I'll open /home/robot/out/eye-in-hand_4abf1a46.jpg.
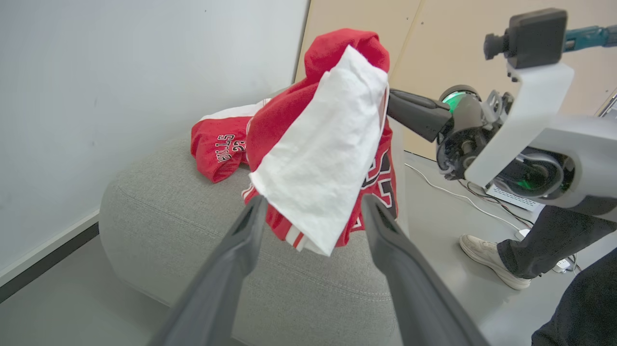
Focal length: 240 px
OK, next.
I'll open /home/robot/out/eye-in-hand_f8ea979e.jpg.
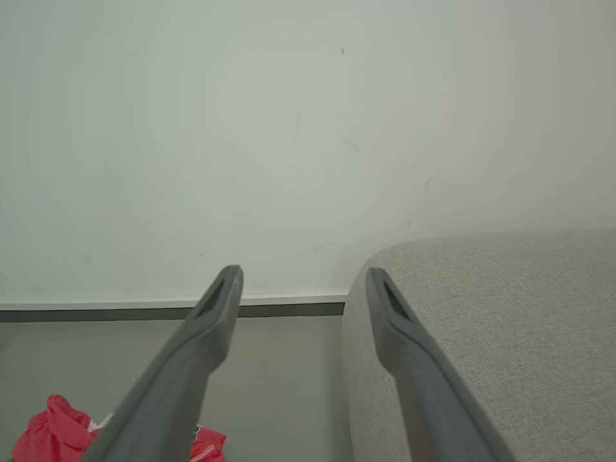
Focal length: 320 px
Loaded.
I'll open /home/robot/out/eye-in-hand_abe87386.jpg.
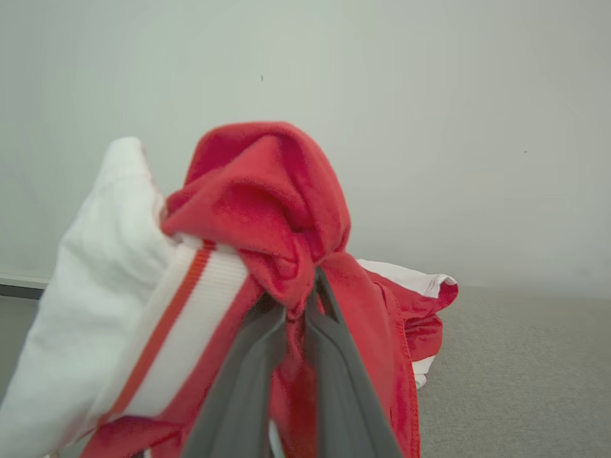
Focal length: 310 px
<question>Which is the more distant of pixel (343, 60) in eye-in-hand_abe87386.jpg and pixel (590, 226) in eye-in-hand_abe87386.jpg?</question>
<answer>pixel (590, 226) in eye-in-hand_abe87386.jpg</answer>
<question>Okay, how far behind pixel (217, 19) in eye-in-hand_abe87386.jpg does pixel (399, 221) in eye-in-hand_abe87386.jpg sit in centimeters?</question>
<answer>~15.0 centimetres</answer>
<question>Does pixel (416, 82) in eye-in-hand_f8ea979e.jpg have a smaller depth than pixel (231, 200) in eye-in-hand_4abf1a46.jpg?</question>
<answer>no</answer>
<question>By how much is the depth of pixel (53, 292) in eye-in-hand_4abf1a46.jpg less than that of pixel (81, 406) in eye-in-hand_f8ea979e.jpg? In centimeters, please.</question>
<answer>9.3 centimetres</answer>
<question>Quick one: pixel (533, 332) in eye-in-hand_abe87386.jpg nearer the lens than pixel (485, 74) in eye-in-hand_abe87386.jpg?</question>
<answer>yes</answer>
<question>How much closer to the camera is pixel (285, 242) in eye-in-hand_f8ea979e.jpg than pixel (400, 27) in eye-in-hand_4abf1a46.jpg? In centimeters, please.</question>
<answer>49.1 centimetres</answer>
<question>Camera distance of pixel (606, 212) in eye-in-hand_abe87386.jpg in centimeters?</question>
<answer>~64.9 centimetres</answer>
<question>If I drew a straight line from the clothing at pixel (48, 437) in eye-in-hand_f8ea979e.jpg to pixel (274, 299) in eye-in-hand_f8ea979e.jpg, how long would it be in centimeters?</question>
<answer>~50.1 centimetres</answer>
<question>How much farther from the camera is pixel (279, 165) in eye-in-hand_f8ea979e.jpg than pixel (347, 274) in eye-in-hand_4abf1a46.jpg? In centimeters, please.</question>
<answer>30.9 centimetres</answer>
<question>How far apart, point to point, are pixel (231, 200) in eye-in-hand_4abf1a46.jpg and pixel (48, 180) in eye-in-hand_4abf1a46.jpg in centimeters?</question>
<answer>~44.9 centimetres</answer>
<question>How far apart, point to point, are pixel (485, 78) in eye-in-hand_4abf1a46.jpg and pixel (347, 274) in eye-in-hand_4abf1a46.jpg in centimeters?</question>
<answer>~139.9 centimetres</answer>
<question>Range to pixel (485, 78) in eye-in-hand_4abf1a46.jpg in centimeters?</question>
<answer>~120.0 centimetres</answer>
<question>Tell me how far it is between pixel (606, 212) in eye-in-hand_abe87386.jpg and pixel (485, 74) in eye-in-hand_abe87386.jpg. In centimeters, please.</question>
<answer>~41.4 centimetres</answer>
